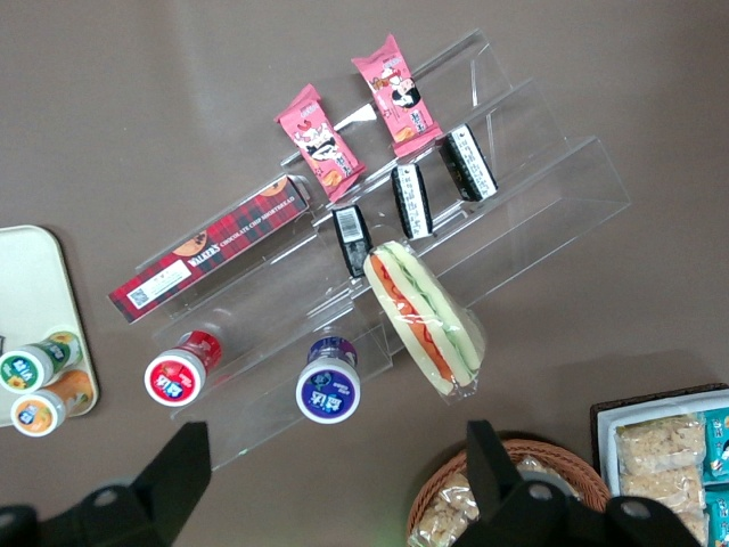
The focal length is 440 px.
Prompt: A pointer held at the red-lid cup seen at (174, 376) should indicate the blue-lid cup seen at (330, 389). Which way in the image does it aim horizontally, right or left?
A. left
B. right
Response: B.

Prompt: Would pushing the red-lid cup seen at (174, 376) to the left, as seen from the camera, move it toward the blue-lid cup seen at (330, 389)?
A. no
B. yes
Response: A.

